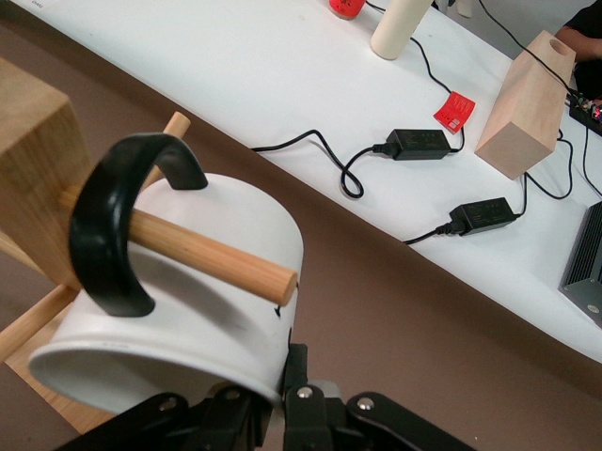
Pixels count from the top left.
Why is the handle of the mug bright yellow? The handle is black, not yellow.
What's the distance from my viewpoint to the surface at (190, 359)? 11.5 cm.
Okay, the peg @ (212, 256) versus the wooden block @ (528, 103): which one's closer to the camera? The peg.
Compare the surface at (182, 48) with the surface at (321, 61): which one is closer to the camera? The surface at (182, 48).
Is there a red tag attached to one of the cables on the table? Yes, a red tag is attached to one of the cables.
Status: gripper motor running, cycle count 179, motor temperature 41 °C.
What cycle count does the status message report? The status message reports a cycle count of 179.
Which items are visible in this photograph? The photograph shows a white mug, a wooden stand with pegs, black gripper fingers, a white table, black power adapters with cables, a wooden block, a red tag, and part of a laptop.
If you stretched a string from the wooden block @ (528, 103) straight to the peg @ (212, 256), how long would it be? 76.7 cm.
